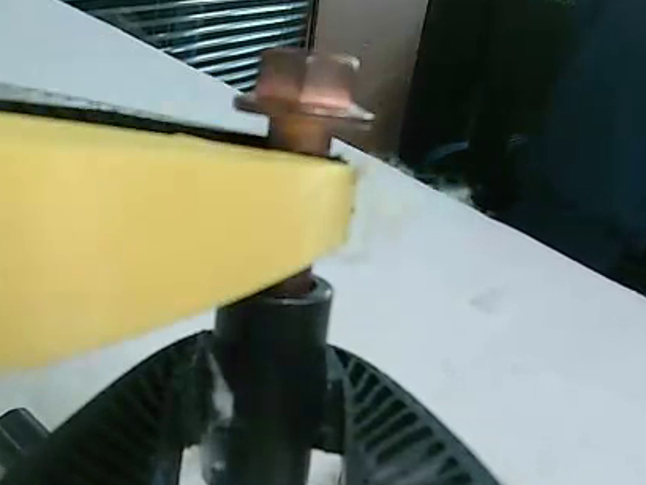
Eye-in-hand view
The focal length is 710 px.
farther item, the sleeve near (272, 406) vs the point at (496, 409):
The point at (496, 409)
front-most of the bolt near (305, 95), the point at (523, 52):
The bolt near (305, 95)
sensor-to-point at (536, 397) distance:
13 in
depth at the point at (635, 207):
18 in
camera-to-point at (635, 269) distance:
20 in
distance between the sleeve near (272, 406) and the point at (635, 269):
18 in
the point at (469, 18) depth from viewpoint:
60 in
